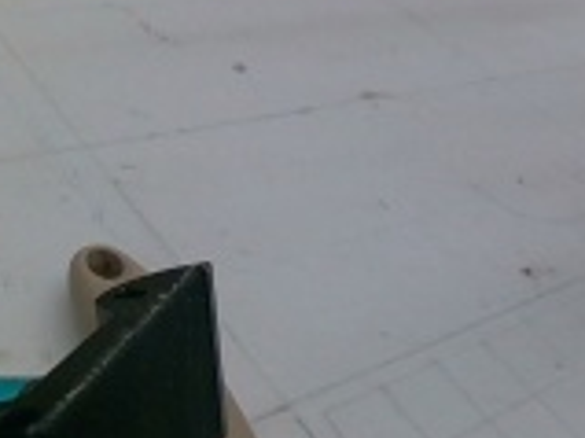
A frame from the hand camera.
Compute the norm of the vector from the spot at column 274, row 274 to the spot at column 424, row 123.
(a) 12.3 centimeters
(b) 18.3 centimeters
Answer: a
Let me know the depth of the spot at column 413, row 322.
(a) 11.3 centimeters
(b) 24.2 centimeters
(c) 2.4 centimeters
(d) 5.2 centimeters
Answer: b
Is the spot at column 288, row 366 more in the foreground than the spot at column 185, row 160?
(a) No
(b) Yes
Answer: b
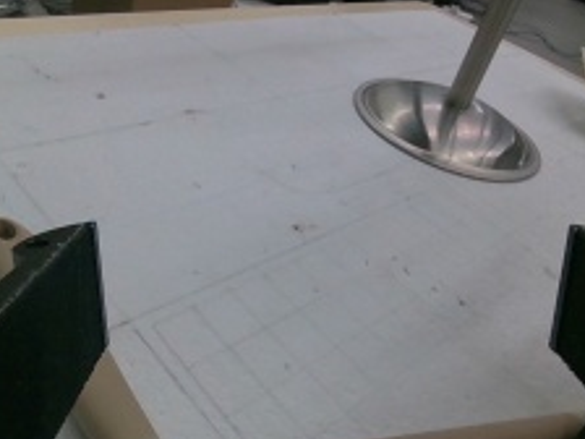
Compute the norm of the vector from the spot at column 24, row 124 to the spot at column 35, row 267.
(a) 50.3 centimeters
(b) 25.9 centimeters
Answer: b
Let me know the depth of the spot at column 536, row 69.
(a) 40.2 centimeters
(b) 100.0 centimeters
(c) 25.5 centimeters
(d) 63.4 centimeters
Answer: d
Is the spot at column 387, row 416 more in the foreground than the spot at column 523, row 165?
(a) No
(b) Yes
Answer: b
